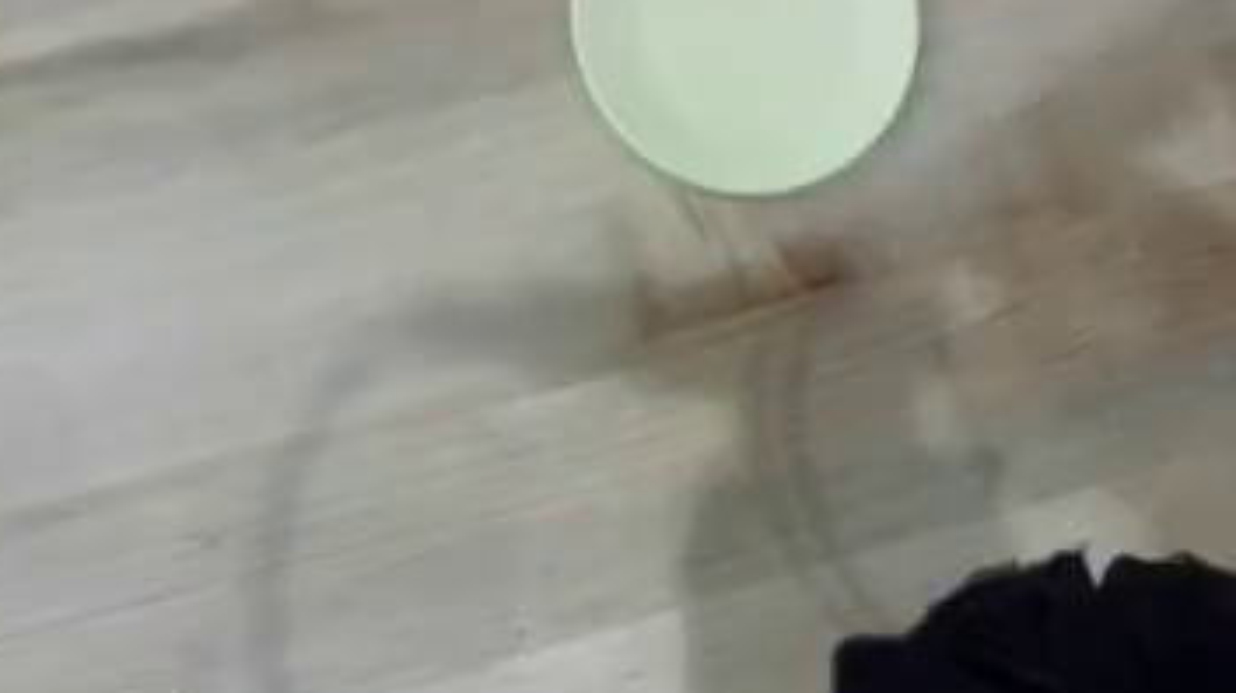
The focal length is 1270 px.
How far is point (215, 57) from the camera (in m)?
0.411
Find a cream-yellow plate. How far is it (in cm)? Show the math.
Pixel: (740, 12)
Edge pixels: (572, 26), (919, 26)
Size in pixels = 919 - 572 = 347 px
Real size ≈ 11.5 cm
Distance from the camera = focal length × real size / size in pixels = 1270 × 11.5 / 347 = 42.1 cm
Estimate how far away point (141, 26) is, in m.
0.408
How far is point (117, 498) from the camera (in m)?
0.413
